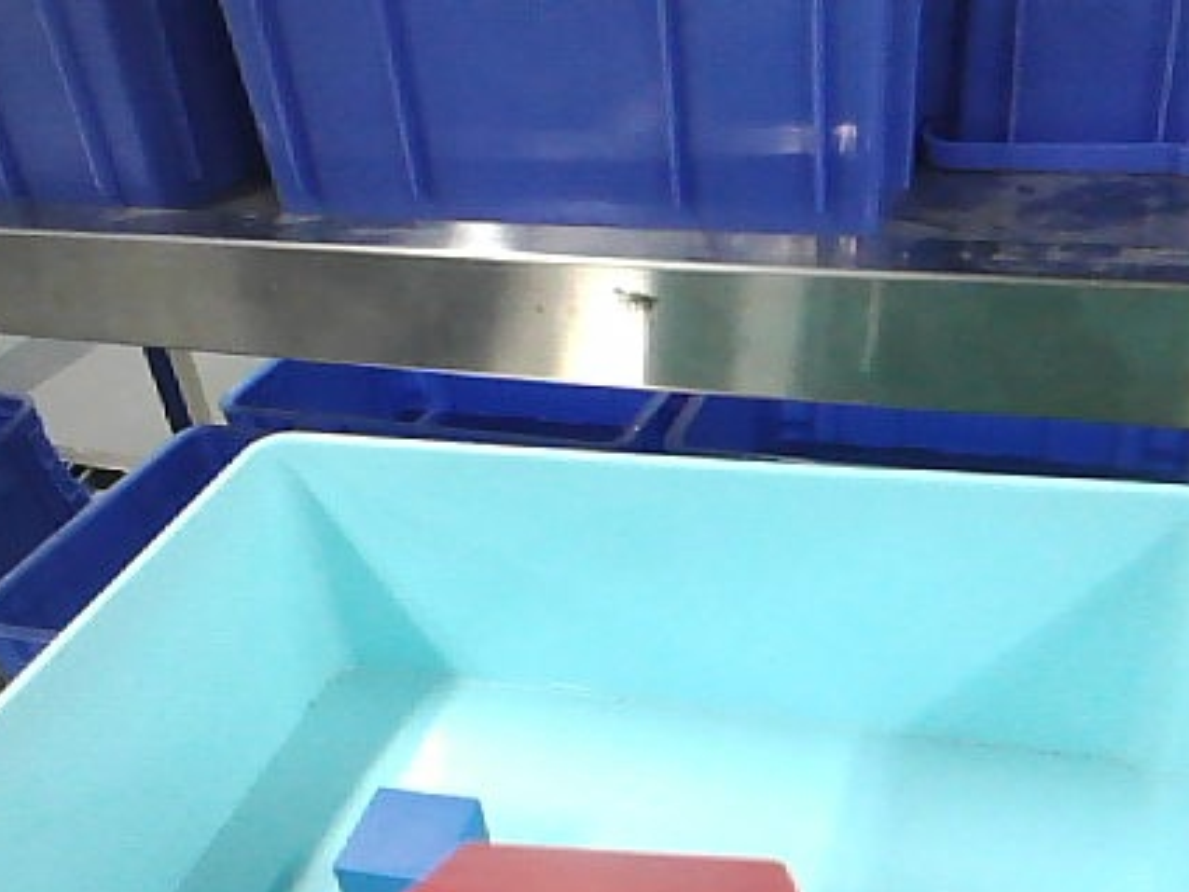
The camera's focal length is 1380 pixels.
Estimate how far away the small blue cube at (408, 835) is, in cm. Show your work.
Real size ≈ 4.4 cm
Endpoints: (338, 888), (459, 797)
Apparent size = √((459 - 338)² + (888 - 797)²) = 151 px
Distance = focal length × real size / apparent size = 1380 × 4.4 / 151 = 40.2 cm
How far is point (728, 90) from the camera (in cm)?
60.8
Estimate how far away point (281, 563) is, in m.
0.489
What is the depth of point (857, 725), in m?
0.484
